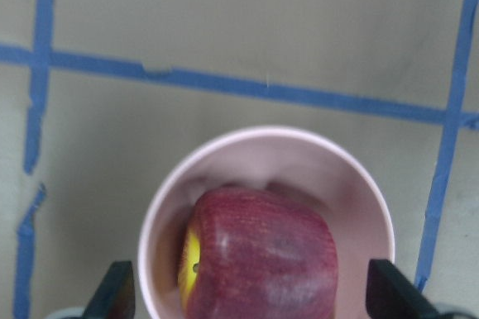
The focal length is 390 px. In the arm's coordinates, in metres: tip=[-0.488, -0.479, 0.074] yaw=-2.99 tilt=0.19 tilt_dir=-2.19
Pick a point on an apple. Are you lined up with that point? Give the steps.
Apple: pixel (257, 276)
Going straight down, the gripper lands at: (246, 269)
Offset right in the image ≈ 0.005 m
Offset up in the image ≈ -0.003 m
Image right, in the arm's axes = (cos(yaw), sin(yaw)) = (cos(-2.99), sin(-2.99)) = (-0.989, -0.151)
Image up, in the arm's axes = (-sin(yaw), cos(yaw)) = (0.151, -0.989)
Move = offset right × image right + offset up × image up = 0.005 × (-0.989, -0.151) + (-0.003) × (0.151, -0.989) = (-0.005, 0.002) m
Target = tip + move = (-0.488, -0.479) + (-0.005, 0.002) = (-0.493, -0.477) m
Distance to move = √((-0.005)² + 0.002²) = 0.005 m
Lined up (within 0.02 m)? 0.005 < 0.02, so yes
